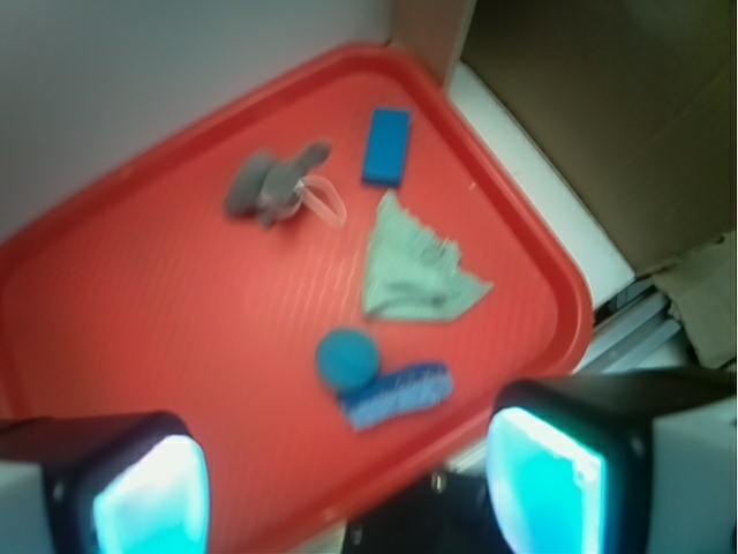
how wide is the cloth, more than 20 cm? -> No
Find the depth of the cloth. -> 26.0 cm
